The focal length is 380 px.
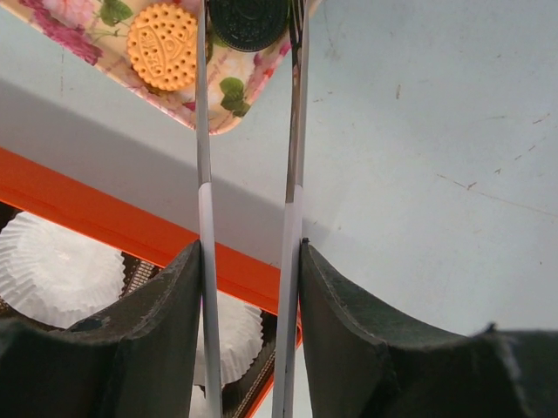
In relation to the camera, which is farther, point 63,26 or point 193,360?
point 63,26

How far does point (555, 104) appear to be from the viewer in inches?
10.39

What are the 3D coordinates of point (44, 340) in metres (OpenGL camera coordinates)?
(-0.024, -0.014, -0.037)

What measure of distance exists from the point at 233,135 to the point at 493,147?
0.593 feet

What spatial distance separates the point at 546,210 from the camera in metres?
0.288

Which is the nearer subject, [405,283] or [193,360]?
[193,360]

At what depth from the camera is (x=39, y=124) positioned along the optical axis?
23.5 cm

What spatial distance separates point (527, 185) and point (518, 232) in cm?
3.7

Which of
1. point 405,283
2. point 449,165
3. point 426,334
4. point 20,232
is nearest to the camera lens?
point 426,334

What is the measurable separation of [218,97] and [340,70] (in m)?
0.080

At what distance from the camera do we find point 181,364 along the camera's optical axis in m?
0.091

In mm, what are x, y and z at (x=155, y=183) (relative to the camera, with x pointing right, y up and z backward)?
(-85, 18, -254)

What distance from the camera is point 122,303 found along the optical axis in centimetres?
8.6

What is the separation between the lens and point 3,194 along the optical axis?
0.192m

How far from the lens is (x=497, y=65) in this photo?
252mm

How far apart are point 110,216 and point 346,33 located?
0.186 metres

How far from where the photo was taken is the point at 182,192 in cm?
25.8

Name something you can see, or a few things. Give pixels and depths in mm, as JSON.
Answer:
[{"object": "floral tray", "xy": [70, 36], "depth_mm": 214}, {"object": "round black cookie", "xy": [248, 21], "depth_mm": 218}]
